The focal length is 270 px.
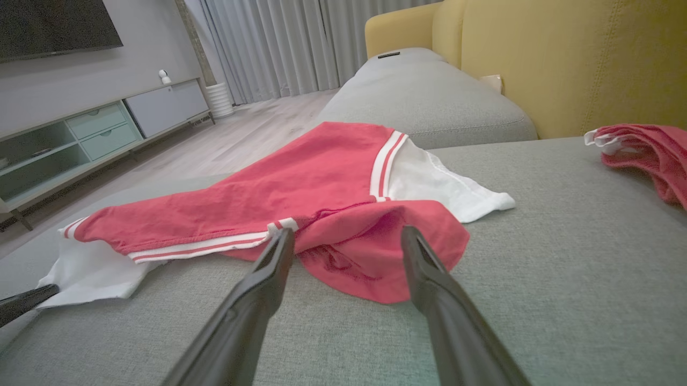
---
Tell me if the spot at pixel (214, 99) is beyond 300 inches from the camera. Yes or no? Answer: no
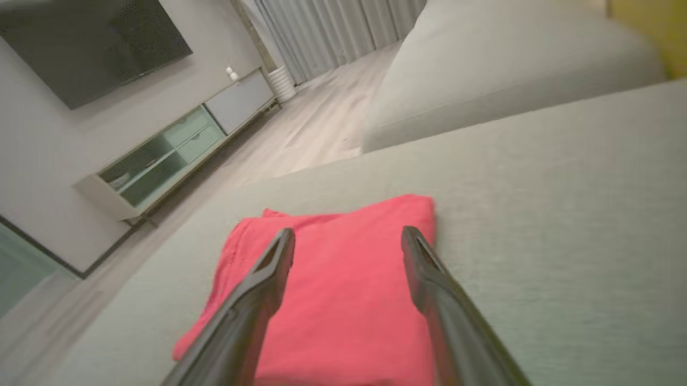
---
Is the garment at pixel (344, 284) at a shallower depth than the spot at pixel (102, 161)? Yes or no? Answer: yes
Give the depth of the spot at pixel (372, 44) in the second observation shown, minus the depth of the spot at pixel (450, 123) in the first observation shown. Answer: 111.8 inches
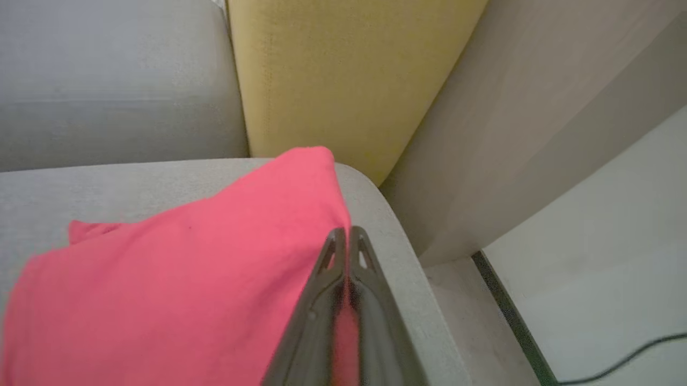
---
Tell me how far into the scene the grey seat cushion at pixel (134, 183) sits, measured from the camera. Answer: approximately 10.7 inches
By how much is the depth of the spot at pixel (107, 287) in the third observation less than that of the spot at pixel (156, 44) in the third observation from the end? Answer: 97.5 inches
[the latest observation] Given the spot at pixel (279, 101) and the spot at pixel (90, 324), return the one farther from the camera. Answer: the spot at pixel (279, 101)
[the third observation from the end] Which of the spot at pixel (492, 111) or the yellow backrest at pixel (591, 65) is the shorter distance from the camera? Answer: the yellow backrest at pixel (591, 65)
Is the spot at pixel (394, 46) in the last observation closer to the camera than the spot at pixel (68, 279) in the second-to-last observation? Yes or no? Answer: yes
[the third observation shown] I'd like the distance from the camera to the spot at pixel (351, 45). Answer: approximately 12.1 inches
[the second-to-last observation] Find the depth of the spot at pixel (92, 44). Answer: approximately 70.6 inches
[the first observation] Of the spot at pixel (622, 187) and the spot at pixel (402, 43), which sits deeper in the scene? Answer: the spot at pixel (402, 43)
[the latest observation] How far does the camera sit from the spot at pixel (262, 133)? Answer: approximately 16.6 inches
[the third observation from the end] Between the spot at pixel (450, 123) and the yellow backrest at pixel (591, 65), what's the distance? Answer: approximately 9.5 inches
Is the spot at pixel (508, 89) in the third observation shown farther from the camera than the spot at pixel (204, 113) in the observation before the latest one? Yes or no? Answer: no
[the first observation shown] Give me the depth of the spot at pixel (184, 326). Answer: approximately 7.4 inches
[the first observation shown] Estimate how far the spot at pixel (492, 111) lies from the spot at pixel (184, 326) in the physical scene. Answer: approximately 25.9 inches
